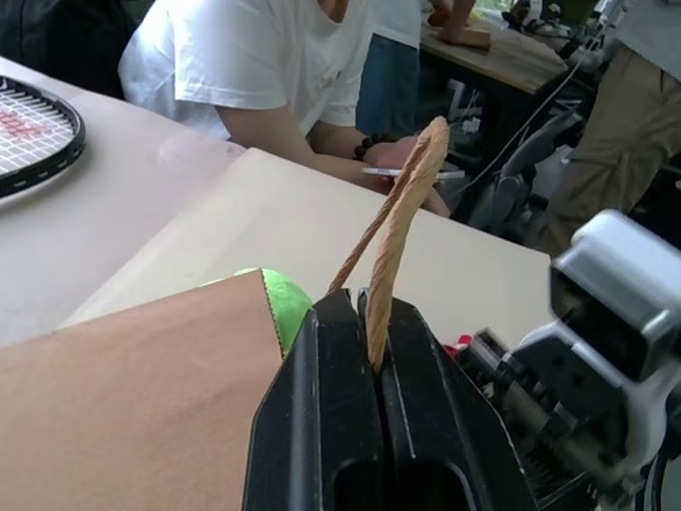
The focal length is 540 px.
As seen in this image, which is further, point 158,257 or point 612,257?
point 158,257

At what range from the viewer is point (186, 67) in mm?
714

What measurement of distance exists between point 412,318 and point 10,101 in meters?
0.590

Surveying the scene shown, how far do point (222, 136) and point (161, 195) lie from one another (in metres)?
0.282

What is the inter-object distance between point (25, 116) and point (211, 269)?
10.41 inches

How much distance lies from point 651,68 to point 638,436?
1275 millimetres

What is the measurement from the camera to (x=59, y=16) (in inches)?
27.96

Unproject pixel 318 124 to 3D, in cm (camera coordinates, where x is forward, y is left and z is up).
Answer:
(96.7, 4.0, 23.3)

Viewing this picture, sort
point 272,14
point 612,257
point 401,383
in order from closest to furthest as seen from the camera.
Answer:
point 401,383
point 612,257
point 272,14

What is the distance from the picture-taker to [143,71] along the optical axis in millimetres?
780

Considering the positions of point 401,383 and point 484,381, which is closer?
point 401,383

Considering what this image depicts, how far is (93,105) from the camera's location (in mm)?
611

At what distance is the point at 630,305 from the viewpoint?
0.172 metres

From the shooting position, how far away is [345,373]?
6.7cm

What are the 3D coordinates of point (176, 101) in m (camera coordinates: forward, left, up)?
(0.738, 0.227, 0.213)

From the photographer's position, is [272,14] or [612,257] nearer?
[612,257]

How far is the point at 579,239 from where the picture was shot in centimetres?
18.7

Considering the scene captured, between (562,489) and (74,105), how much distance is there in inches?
23.87

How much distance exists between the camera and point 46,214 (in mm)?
418

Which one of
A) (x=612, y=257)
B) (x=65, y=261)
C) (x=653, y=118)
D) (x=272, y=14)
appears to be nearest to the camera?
(x=612, y=257)

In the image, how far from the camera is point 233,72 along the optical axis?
0.714 meters

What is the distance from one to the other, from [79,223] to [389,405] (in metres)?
0.421

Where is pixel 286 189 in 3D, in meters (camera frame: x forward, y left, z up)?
(0.585, 0.060, 0.071)
